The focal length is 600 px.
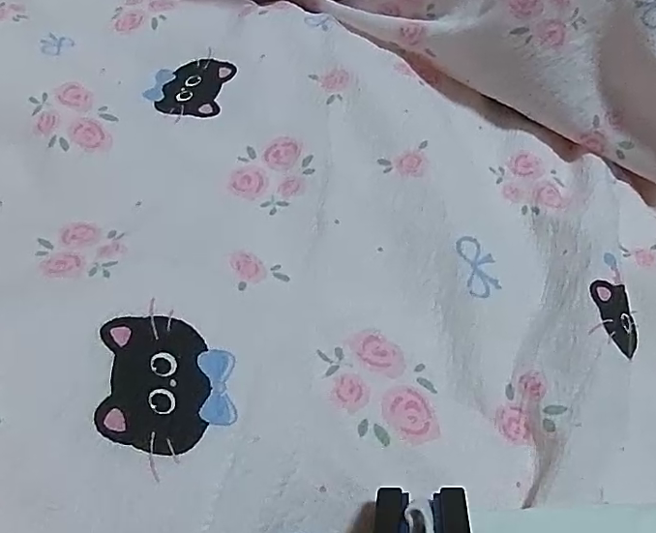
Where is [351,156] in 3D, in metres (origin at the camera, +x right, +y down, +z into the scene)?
(0.007, -0.035, 0.184)

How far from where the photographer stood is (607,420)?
5.57 inches

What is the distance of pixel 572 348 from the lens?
151 millimetres

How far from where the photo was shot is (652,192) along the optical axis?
0.201m

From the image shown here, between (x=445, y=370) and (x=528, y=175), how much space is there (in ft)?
0.275

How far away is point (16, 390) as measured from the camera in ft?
0.353

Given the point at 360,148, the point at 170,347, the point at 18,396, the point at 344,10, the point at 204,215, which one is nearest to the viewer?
the point at 18,396

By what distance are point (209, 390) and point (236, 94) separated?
11.6 centimetres

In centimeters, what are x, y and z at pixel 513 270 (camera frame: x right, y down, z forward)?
(5.4, 0.0, 16.6)

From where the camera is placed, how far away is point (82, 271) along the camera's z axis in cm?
13.5

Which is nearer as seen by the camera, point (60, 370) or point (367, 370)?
point (60, 370)

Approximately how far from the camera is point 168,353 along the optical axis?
126mm

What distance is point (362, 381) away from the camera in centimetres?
13.6

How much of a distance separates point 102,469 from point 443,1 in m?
0.191

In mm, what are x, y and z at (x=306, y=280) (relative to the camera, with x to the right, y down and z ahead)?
(-6, 3, 154)

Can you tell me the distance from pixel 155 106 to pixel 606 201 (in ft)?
0.517

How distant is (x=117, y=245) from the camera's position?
0.144 m

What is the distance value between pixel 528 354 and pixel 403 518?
0.214 feet

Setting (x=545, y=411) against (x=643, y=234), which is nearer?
(x=545, y=411)

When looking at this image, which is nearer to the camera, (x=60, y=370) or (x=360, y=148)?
(x=60, y=370)

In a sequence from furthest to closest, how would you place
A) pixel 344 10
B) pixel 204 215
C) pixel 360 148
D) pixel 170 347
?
pixel 344 10 → pixel 360 148 → pixel 204 215 → pixel 170 347

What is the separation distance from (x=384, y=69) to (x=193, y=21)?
0.080m

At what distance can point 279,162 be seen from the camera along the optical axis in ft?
0.599
